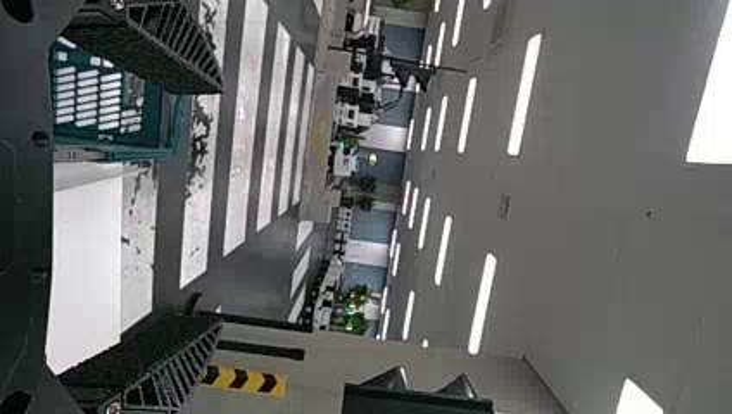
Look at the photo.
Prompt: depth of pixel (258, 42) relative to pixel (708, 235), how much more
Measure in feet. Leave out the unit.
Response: 5.3

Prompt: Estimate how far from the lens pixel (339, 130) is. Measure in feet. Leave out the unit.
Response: 32.2

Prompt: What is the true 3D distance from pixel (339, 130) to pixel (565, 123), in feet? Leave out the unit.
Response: 23.8

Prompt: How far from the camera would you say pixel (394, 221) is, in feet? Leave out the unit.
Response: 44.5

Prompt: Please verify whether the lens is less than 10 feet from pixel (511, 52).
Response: no

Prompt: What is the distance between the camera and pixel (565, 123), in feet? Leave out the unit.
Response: 10.1

